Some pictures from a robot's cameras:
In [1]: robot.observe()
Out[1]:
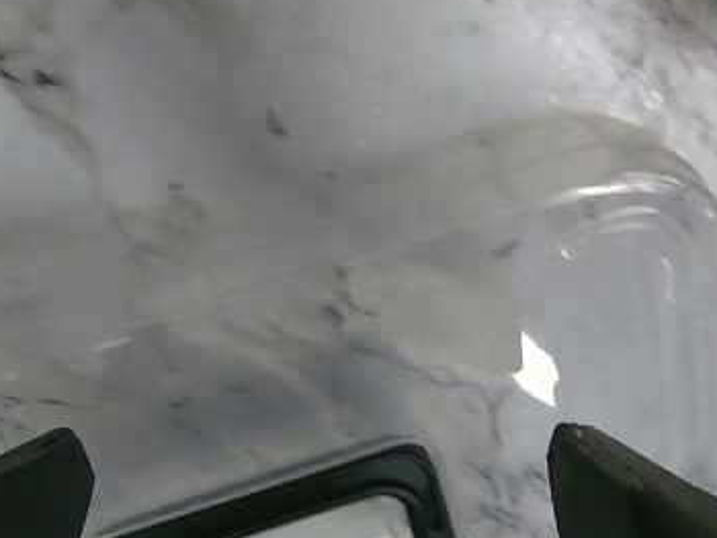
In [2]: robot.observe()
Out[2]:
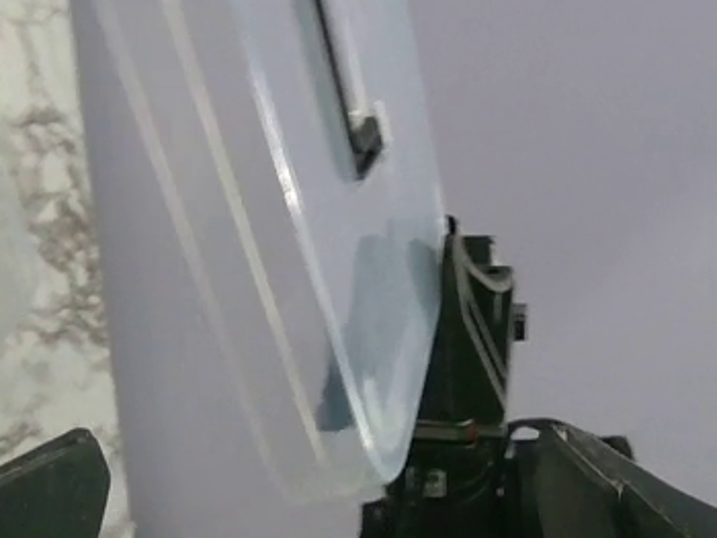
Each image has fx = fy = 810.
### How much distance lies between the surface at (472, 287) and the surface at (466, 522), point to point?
0.121 m.

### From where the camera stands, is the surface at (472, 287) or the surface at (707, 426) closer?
The surface at (472, 287).

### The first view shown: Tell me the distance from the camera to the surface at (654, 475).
0.111 m.

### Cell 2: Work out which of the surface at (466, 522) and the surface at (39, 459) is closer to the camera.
The surface at (39, 459).

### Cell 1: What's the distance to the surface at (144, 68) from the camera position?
0.144 m.

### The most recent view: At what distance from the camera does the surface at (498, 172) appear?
0.790 m.

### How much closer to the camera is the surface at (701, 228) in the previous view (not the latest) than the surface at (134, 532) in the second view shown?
0.646 m.

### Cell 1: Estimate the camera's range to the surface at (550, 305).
0.181 m.

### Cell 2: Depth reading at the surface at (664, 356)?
0.755 m.

